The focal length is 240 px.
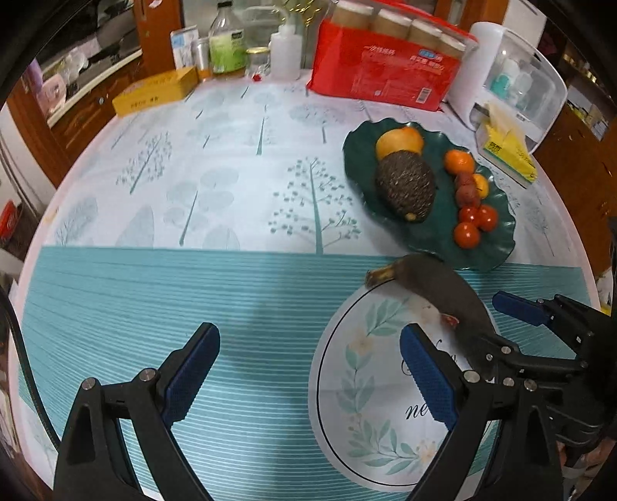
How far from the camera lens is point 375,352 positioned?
0.553 feet

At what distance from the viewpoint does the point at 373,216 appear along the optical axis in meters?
0.227

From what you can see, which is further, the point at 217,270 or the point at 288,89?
the point at 288,89

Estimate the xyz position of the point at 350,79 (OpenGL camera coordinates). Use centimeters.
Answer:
(7.4, 30.9, -31.3)

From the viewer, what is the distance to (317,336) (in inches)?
6.75

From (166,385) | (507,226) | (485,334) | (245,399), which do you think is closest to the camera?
(166,385)

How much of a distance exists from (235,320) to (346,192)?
16.5 centimetres

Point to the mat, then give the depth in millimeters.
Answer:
(370,389), 155 millimeters

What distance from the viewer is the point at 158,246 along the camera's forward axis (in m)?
0.194

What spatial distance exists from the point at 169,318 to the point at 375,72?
451 mm

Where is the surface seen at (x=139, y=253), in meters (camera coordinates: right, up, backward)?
(-0.164, 0.008, -0.189)

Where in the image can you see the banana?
(444, 289)

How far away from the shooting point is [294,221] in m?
0.216

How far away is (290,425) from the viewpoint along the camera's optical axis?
0.140m

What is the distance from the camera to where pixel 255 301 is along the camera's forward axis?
180 mm

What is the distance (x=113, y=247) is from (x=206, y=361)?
19.5 cm

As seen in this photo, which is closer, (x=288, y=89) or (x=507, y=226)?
(x=507, y=226)

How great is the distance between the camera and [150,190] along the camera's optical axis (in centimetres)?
22.5

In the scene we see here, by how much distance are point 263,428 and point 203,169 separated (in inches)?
10.42
